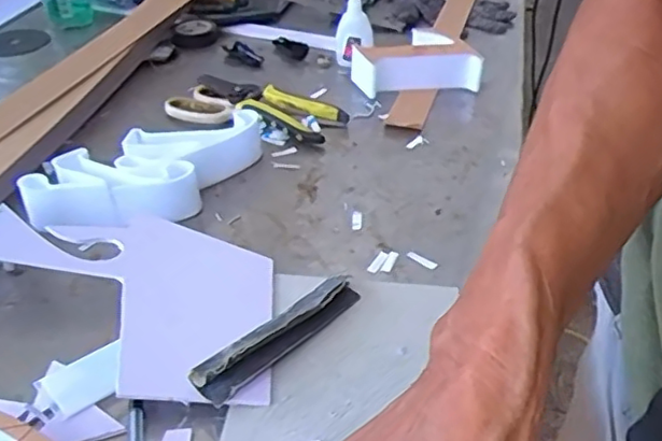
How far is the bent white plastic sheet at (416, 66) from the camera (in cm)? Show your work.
Edges: (351, 73), (482, 66)
Real span ≈ 14.6 cm
Apparent span = √((482 - 351)² + (73 - 66)²) = 131 px
Focal length ≈ 670 px
Depth = focal length · real span / apparent span = 670 · 14.6 / 131 = 74.7 cm
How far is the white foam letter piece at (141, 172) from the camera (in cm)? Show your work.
Edges: (21, 198), (261, 155)
Real span ≈ 20.9 cm
Apparent span = √((261 - 21)² + (198 - 155)²) = 244 px
Depth = focal length · real span / apparent span = 670 · 20.9 / 244 = 57.4 cm
